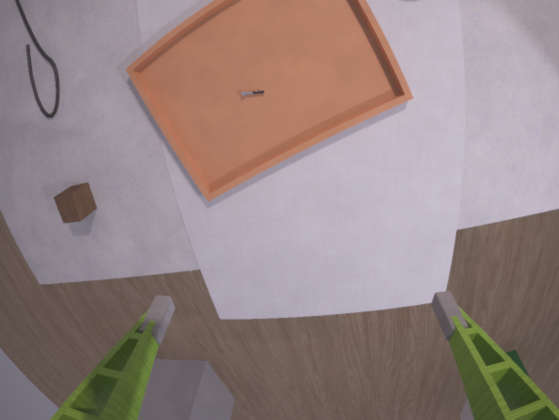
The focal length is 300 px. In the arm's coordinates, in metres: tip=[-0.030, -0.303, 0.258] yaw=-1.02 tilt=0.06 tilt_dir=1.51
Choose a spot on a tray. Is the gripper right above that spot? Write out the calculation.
Tray: pixel (276, 55)
Going straight down, the gripper lands at: (310, 160)
Error right in the image: about -0.030 m
Error up in the image: about 0.104 m
Image right, in the arm's axes = (cos(yaw), sin(yaw)) = (cos(-1.02), sin(-1.02)) = (0.523, -0.852)
Image up, in the arm's axes = (-sin(yaw), cos(yaw)) = (0.852, 0.523)
Move = error right * image right + error up * image up = -0.030 * (0.523, -0.852) + 0.104 * (0.852, 0.523) = (0.073, 0.080) m
New position = tip + move = (-0.030, -0.303) + (0.073, 0.080) = (0.043, -0.223) m
Distance to move = sqrt(0.073^2 + 0.080^2) = 0.108 m
Lined up (within 0.02 m)? 0.108 >= 0.02, so no
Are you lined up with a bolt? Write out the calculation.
Bolt: pixel (251, 92)
Going straight down, the gripper lands at: (310, 160)
Error right in the image: about -0.055 m
Error up in the image: about 0.070 m
Image right, in the arm's axes = (cos(yaw), sin(yaw)) = (cos(-1.02), sin(-1.02)) = (0.523, -0.852)
Image up, in the arm's axes = (-sin(yaw), cos(yaw)) = (0.852, 0.523)
Move = error right * image right + error up * image up = -0.055 * (0.523, -0.852) + 0.070 * (0.852, 0.523) = (0.031, 0.083) m
New position = tip + move = (-0.030, -0.303) + (0.031, 0.083) = (0.001, -0.220) m
Distance to move = sqrt(0.031^2 + 0.083^2) = 0.089 m
Lined up (within 0.02 m)? 0.089 >= 0.02, so no
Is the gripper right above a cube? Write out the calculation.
Cube: pixel (75, 203)
Going straight down, the gripper lands at: (310, 160)
Error right in the image: about -0.282 m
Error up in the image: about -0.029 m
Image right, in the arm's axes = (cos(yaw), sin(yaw)) = (cos(-1.02), sin(-1.02)) = (0.523, -0.852)
Image up, in the arm's axes = (-sin(yaw), cos(yaw)) = (0.852, 0.523)
Move = error right * image right + error up * image up = -0.282 * (0.523, -0.852) + (-0.029) * (0.852, 0.523) = (-0.172, 0.225) m
New position = tip + move = (-0.030, -0.303) + (-0.172, 0.225) = (-0.202, -0.078) m
Distance to move = sqrt((-0.172)^2 + 0.225^2) = 0.283 m
Lined up (within 0.02 m)? 0.283 >= 0.02, so no
